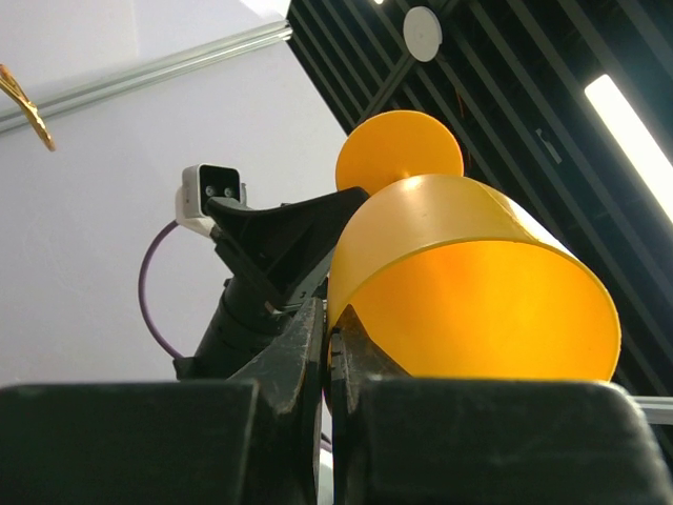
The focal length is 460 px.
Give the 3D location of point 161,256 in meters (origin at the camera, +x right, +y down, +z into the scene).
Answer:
(-0.327, 0.007, 0.844)

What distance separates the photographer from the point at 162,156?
2.928 ft

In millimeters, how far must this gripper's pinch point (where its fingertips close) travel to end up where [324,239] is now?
122

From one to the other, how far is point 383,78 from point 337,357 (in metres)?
2.451

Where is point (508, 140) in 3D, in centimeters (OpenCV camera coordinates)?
(74.9, -48.8, 198.6)

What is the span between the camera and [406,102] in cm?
232.3

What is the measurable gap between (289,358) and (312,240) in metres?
0.181

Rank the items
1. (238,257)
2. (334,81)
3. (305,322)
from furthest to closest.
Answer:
(334,81) > (238,257) > (305,322)

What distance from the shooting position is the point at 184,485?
3.0 cm

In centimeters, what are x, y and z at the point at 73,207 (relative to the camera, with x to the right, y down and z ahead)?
(-47.9, -8.1, 81.5)

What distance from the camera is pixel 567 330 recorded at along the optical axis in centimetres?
14.0

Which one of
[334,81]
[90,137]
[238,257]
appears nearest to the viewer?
[238,257]

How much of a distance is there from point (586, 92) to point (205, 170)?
1.656 m

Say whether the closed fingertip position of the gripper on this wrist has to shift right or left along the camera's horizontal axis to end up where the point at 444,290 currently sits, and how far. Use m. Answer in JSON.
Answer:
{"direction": "right", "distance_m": 0.045}

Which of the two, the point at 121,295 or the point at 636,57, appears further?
the point at 636,57

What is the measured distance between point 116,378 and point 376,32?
2043mm

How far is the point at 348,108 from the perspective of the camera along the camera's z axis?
2.697m

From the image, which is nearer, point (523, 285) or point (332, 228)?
point (523, 285)

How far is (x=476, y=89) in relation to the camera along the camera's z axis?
6.521 feet

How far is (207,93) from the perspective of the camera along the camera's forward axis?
956mm

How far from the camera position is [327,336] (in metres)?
0.111

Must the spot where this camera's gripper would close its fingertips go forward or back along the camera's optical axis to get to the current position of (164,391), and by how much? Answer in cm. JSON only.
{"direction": "back", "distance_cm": 11.5}

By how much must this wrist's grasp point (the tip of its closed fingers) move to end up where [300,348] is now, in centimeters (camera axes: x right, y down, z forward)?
(-0.4, 0.2, -5.0)

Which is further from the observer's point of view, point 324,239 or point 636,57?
point 636,57

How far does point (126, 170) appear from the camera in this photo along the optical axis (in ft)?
2.833

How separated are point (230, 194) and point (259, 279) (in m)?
0.107

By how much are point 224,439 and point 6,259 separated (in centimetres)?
91.2
